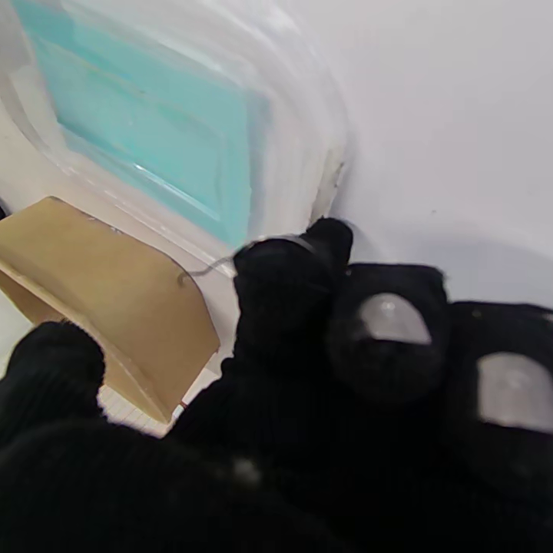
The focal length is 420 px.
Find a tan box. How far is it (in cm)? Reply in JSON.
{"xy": [74, 271], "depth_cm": 22.9}
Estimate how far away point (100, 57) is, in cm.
14.7
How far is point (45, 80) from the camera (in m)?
0.177
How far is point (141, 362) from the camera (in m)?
0.221
